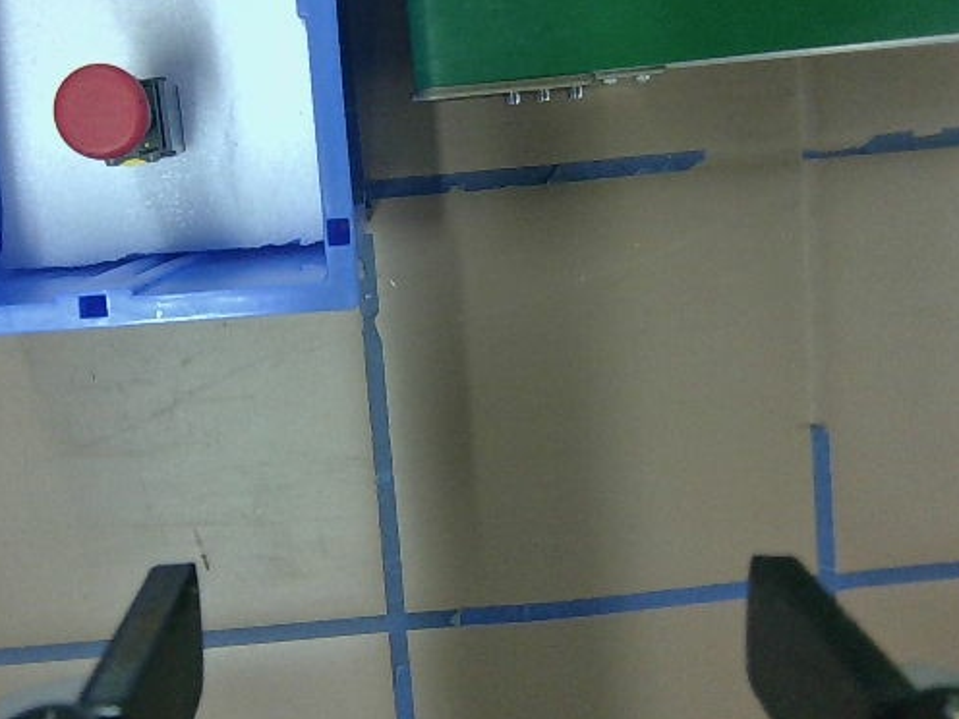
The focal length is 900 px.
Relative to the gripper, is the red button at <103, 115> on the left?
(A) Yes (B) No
A
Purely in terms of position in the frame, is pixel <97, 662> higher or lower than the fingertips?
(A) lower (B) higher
A
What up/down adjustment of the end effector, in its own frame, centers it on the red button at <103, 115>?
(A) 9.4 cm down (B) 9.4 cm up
B
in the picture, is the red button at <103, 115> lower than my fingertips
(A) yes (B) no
B
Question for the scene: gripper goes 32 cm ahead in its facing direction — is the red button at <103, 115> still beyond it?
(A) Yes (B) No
B
